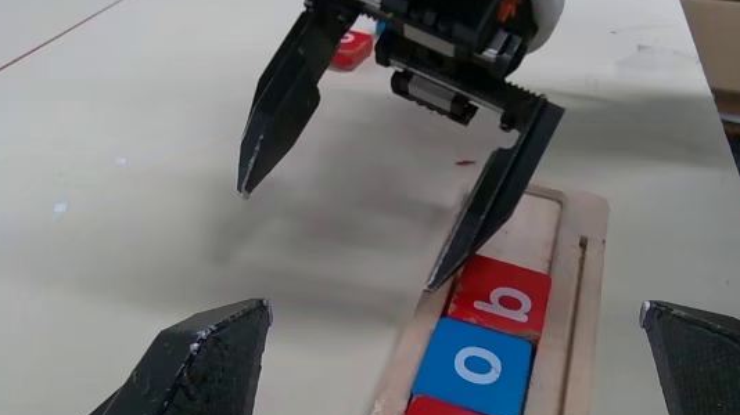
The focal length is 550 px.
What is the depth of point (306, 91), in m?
0.206
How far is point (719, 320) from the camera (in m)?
0.085
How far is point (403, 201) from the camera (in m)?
0.234
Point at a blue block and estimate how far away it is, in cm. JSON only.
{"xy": [473, 368], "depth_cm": 16.5}
